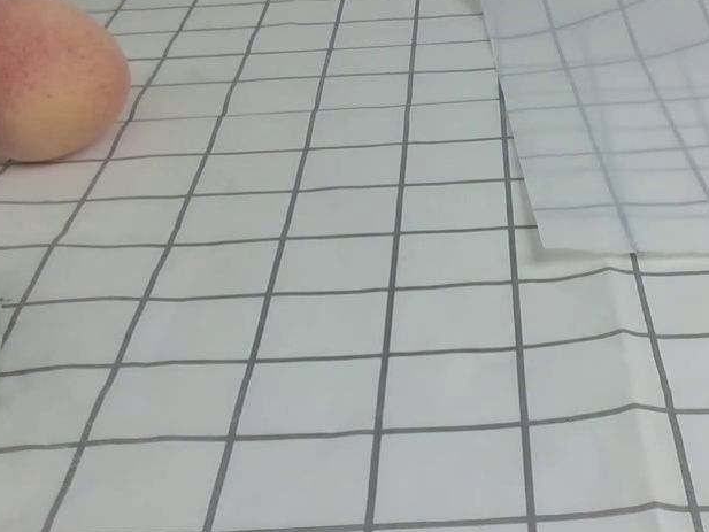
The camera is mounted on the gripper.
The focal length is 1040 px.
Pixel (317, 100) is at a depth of fifty-six centimetres.
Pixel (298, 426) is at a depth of thirty-four centimetres.
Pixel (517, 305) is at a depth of thirty-eight centimetres.
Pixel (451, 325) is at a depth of thirty-eight centimetres.
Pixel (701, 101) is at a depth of fifty centimetres.
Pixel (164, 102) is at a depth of fifty-eight centimetres.
